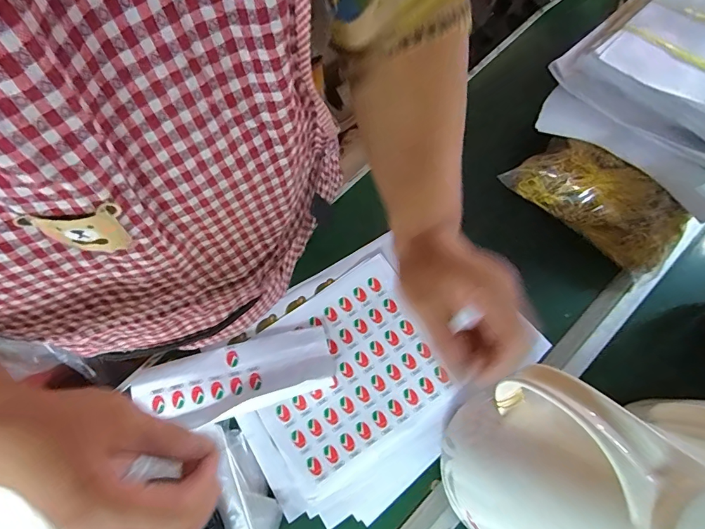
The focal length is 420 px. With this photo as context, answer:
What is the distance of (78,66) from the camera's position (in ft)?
0.496

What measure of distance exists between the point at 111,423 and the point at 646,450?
308 millimetres

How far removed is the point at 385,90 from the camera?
33.8cm

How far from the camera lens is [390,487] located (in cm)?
46.5

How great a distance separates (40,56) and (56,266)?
0.126m

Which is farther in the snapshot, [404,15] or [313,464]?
[313,464]

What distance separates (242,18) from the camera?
179 millimetres

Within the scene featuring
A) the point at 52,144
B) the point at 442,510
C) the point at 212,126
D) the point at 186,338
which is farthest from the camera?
the point at 442,510

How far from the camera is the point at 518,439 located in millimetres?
373

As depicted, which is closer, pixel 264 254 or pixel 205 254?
pixel 205 254

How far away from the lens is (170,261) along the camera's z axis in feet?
0.826

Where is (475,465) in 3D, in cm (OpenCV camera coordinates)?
(11.4, 18.9, 40.7)

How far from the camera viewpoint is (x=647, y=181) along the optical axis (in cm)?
50.7

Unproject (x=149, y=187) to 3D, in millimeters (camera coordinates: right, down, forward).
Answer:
(-105, -40, 209)

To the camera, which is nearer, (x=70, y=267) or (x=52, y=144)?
(x=52, y=144)

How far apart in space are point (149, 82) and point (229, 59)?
3.8cm

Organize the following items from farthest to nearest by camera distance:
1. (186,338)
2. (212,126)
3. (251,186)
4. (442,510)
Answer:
1. (442,510)
2. (186,338)
3. (251,186)
4. (212,126)

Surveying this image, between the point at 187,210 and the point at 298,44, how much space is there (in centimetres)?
10.7

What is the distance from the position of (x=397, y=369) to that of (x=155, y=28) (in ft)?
1.391

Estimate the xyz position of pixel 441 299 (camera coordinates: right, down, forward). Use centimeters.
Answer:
(5.9, 2.3, 29.3)

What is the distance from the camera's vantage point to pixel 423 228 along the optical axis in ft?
1.045

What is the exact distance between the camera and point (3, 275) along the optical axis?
20.4 cm

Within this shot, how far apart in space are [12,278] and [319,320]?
34.6cm
